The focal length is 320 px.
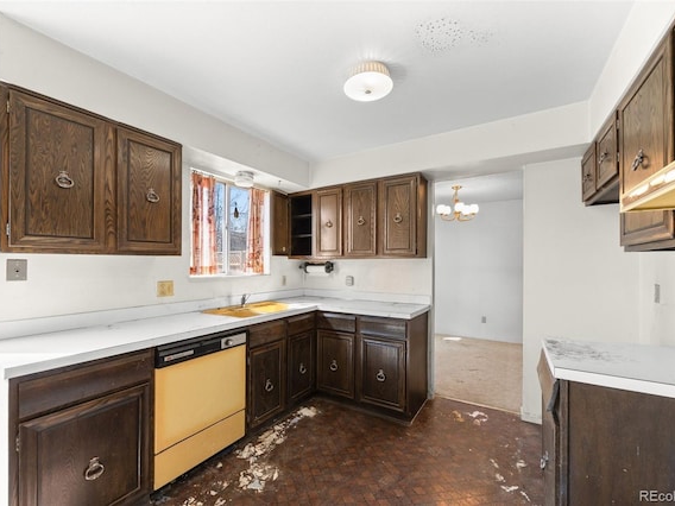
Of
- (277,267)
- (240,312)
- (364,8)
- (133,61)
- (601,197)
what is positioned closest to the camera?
(364,8)

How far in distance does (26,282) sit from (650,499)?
3.07 meters

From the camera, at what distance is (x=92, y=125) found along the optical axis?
1.79 meters

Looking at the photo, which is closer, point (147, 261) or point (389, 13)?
point (389, 13)

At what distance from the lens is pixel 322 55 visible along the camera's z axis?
1761 millimetres

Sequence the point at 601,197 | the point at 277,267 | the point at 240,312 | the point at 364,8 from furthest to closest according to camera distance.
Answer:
the point at 277,267, the point at 240,312, the point at 601,197, the point at 364,8

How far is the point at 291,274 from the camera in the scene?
3894 millimetres

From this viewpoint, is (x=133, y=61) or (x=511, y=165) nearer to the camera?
(x=133, y=61)

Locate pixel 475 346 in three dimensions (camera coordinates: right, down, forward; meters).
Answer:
(2.21, 1.49, 5.10)

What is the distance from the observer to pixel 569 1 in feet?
4.60

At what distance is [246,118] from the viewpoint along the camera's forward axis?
2549 millimetres

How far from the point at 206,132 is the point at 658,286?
3.28 metres

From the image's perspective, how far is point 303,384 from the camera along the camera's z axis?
3.01m

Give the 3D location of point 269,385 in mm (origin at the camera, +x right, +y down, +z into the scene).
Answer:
(-556, 1081, 2603)

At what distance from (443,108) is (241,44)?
1.47 m

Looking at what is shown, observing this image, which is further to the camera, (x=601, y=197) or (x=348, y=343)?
(x=348, y=343)

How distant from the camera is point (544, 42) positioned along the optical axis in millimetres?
1656

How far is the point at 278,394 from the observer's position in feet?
8.85

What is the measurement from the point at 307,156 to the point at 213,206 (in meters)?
1.14

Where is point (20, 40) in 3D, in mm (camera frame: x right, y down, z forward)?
(-1539, -1030, 1550)

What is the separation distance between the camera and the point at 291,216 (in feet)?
12.7

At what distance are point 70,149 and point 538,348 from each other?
357cm

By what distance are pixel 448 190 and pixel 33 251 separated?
442cm
